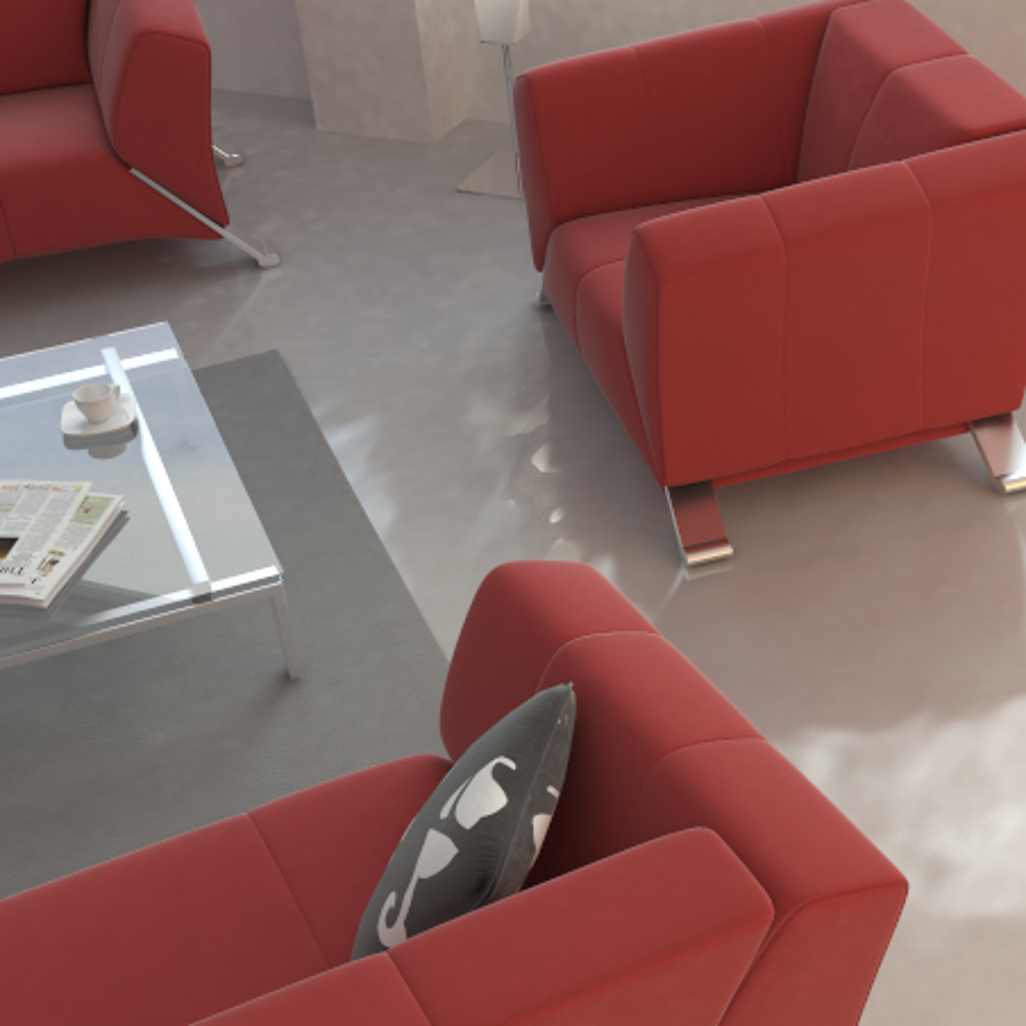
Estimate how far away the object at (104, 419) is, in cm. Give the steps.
Endpoints: (60, 412), (137, 412)
Real size ≈ 15.7 cm
Size in the image = 137 − 60 = 77 px
Focal length ≈ 2010 px
Depth = focal length × real size / size in the image = 2010 × 15.7 / 77 = 409.8 cm
